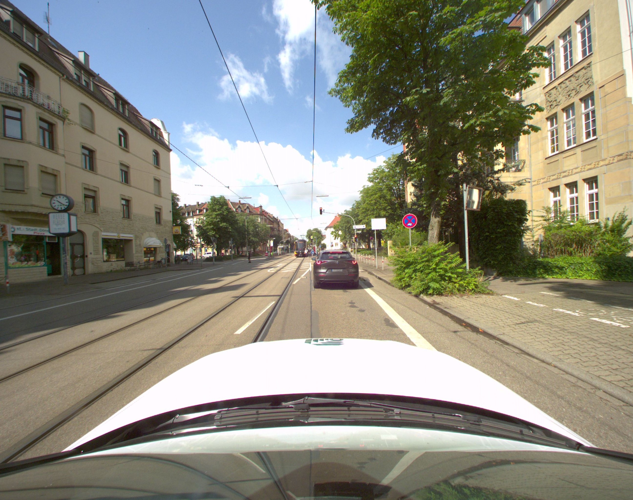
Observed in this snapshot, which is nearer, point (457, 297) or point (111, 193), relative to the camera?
point (457, 297)

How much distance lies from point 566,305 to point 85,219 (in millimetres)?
28462

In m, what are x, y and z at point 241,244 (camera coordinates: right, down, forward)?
(-22.59, -1.20, 67.64)

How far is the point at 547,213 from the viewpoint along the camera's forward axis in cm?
1373

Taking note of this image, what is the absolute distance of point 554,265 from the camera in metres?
9.12

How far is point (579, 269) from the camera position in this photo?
28.8 feet

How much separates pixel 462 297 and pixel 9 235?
23298mm

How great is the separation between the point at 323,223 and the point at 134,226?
43921 millimetres

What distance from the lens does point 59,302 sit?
9477mm

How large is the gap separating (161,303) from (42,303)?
612cm

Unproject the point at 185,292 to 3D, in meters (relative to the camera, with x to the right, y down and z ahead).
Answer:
(-5.45, 1.74, 9.56)

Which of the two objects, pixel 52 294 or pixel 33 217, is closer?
pixel 52 294

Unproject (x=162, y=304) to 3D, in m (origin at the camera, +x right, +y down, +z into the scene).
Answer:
(-4.86, 1.70, 7.26)

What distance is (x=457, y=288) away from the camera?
7.28 meters

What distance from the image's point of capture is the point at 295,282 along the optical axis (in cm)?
1099

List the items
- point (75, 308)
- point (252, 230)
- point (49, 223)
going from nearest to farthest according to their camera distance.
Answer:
point (75, 308), point (49, 223), point (252, 230)

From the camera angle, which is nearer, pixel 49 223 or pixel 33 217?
pixel 33 217

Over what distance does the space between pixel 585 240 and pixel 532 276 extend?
4880 millimetres

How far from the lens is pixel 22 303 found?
31.0 feet

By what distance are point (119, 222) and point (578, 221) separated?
33.8m

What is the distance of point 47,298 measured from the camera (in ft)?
34.7

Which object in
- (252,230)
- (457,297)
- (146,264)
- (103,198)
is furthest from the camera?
(252,230)

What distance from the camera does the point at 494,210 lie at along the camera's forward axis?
9.55 meters
